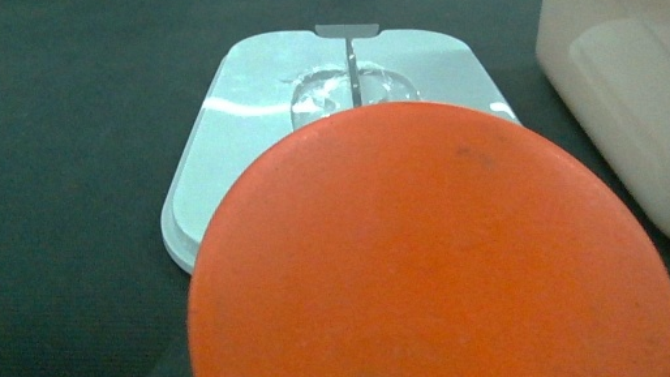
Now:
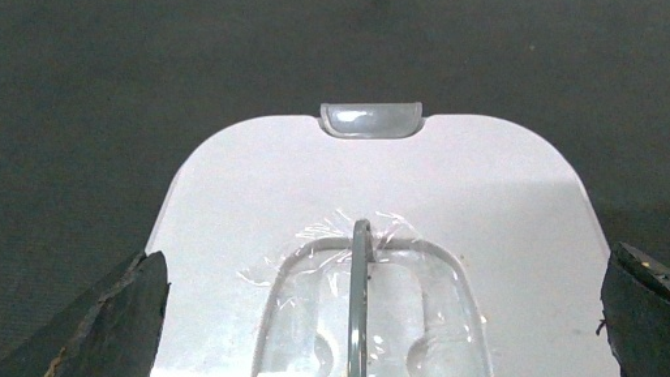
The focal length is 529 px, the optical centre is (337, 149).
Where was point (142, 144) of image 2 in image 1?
[195, 50]
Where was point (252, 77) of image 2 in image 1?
[263, 27]
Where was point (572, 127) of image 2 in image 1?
[471, 42]
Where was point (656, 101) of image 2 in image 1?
[522, 33]
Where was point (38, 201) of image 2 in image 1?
[132, 71]
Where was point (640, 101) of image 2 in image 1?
[513, 33]
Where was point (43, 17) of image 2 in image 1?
[101, 4]
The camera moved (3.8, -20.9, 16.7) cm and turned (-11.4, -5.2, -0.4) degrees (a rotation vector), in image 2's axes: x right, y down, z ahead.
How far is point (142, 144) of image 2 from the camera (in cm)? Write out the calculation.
Same point in image 1: (195, 50)
Lens distortion: small
With the camera's turn undone = (195, 50) rotated by (11.4, 5.2, 0.4) degrees = (240, -62)
Shift in y = -62 - 144 = -206 px
Pixels from centre = -62 - 149 = -211 px
Depth = (focal length * move down - pixels from centre * move ahead) / shift = (529 * (-20.9) - (-211) * 16.7) / (-206) = (-11056.1 - (-3523.7)) / (-206) = -7532.4 / (-206) = 36.6 cm
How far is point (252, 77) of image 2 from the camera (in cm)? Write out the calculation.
Same point in image 1: (263, 27)
Lens distortion: small
With the camera's turn undone = (263, 27) rotated by (11.4, 5.2, 0.4) degrees = (309, -90)
Shift in y = -90 - 77 = -167 px
Pixels from centre = -90 - 149 = -239 px
Depth = (focal length * move down - pixels from centre * move ahead) / shift = (529 * (-20.9) - (-239) * 16.7) / (-167) = (-11056.1 - (-3991.3)) / (-167) = -7064.8 / (-167) = 42.3 cm
